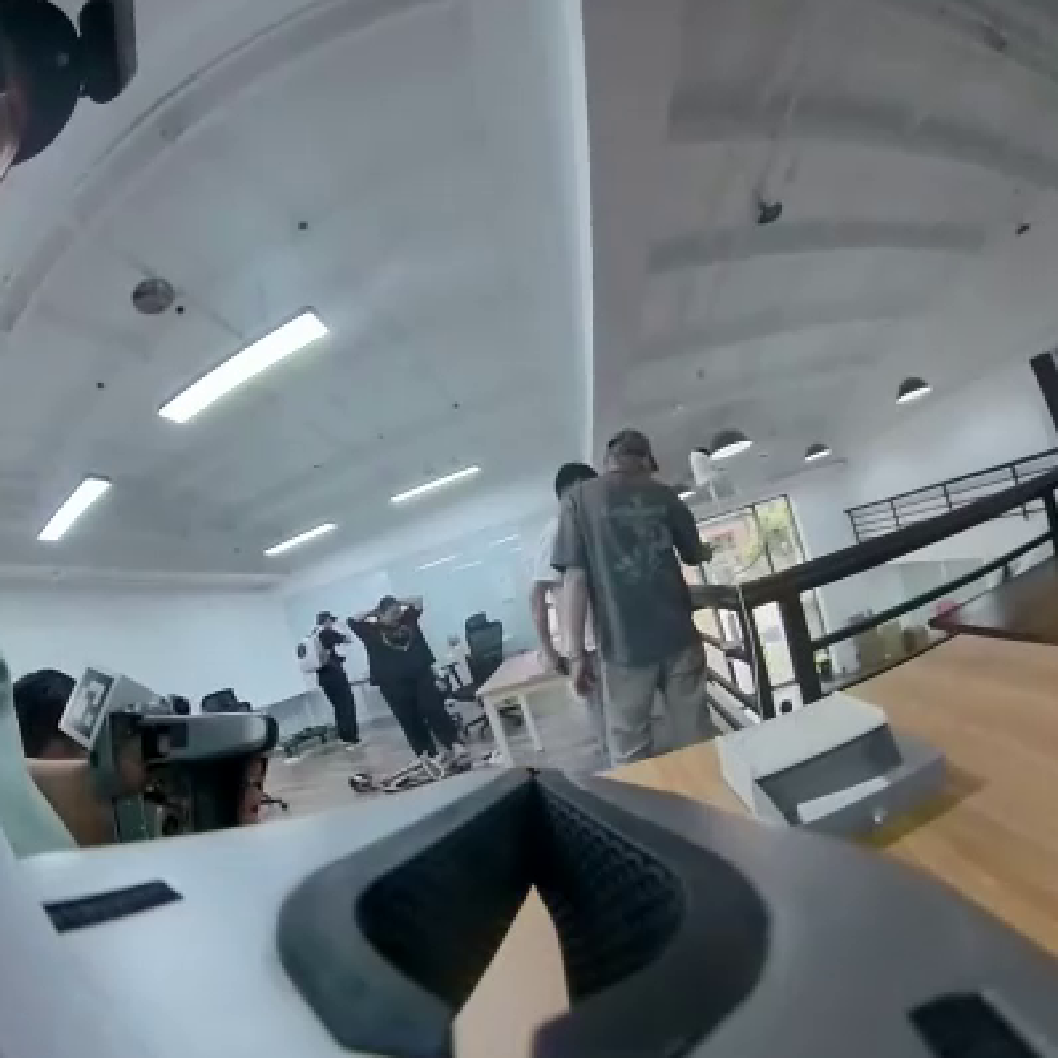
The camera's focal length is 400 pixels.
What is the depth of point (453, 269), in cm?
254.5
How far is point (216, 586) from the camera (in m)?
4.738
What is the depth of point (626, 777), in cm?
75.0
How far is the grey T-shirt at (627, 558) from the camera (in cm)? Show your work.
Actual size ~ 67.7 cm
Endpoints: (627, 474), (627, 665)
Size in pixels = 665 - 474 = 191 px
Depth = focal length * actual size / size in pixels = 400 * 67.7 / 191 = 141.8 cm
